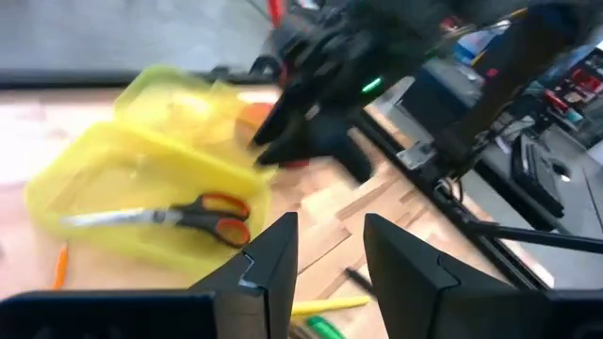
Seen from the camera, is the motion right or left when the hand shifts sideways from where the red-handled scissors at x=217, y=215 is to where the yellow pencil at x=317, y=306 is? Right
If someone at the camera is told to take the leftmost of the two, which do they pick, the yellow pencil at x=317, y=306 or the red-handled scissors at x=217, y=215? The red-handled scissors
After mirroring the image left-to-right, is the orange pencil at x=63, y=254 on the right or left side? Right
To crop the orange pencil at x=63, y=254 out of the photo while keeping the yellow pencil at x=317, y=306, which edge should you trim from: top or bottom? Top
